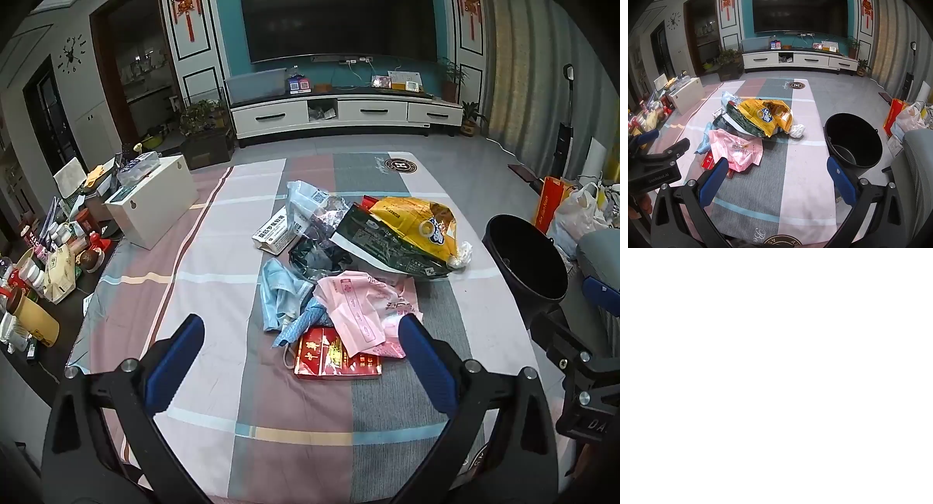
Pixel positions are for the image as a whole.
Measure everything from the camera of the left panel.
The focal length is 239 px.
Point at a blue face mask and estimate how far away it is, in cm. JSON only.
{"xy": [282, 299], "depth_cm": 27.2}
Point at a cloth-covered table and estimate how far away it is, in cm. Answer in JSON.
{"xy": [217, 248], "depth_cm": 39.7}
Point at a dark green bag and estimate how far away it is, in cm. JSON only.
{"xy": [384, 244], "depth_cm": 25.5}
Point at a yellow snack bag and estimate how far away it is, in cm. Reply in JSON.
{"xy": [418, 225], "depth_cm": 24.2}
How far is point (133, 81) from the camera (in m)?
2.334
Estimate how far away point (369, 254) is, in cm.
26.4
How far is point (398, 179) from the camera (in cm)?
49.1
